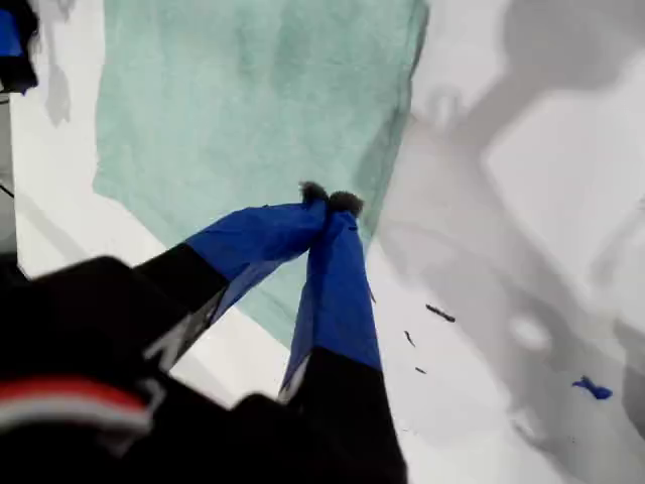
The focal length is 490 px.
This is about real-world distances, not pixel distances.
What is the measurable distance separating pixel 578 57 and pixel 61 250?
462 mm

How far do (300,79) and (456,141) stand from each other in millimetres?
91

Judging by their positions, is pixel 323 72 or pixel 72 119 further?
pixel 72 119

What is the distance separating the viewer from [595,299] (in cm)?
20.2

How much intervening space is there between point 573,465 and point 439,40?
0.196 meters

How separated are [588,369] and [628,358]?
1.6cm

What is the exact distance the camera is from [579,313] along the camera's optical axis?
0.678 feet

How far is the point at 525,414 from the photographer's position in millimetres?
230

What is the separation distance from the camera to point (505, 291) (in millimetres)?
222

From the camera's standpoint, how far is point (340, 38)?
9.43 inches

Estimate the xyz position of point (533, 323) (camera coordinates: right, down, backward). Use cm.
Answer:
(9.4, 3.5, -21.8)

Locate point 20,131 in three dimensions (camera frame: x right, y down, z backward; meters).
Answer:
(-0.284, -0.106, -0.475)

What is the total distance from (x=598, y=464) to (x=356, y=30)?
0.223 meters

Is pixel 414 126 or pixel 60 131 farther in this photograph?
pixel 60 131

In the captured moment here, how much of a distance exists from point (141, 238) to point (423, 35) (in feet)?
0.940

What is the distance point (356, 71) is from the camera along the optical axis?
0.239 metres

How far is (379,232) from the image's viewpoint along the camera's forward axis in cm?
25.1

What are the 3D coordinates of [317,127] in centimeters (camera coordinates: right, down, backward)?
(-0.1, -6.1, -26.0)

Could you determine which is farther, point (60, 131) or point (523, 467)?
point (60, 131)

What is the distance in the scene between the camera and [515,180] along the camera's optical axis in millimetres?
209

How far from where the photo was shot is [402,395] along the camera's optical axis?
26.5 centimetres
